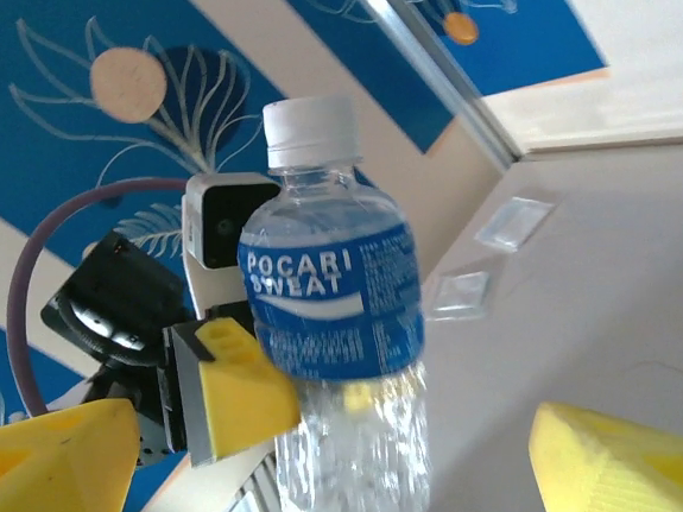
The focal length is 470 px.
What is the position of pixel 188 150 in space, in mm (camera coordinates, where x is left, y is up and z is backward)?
(233, 161, -702)

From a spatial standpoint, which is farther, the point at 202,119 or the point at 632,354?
the point at 202,119

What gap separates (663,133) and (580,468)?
73.7 centimetres

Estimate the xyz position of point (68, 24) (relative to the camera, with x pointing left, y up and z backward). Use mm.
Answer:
(371, 315, -618)

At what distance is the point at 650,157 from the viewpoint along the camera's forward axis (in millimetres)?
650

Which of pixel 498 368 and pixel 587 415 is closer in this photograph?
pixel 587 415

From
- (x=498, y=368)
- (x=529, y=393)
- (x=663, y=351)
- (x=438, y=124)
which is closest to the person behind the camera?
(x=663, y=351)

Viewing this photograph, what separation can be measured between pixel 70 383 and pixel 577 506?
754 mm

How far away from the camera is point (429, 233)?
2.939ft

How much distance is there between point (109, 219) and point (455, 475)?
577 mm

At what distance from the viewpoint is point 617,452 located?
7.1cm

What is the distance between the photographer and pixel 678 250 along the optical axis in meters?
0.527

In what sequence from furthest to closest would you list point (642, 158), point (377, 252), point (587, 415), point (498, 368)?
1. point (642, 158)
2. point (498, 368)
3. point (377, 252)
4. point (587, 415)

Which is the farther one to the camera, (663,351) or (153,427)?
(663,351)

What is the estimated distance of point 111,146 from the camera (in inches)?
25.96

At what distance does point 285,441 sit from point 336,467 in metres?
0.020

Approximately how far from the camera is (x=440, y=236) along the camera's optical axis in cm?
90.7

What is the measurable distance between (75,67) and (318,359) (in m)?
0.668

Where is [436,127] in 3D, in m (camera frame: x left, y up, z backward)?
(-0.176, 0.237, -0.868)

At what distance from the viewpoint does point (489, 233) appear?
785mm

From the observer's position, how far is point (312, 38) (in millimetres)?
752

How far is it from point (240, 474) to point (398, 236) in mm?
802

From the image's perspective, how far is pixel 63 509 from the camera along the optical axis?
0.069m
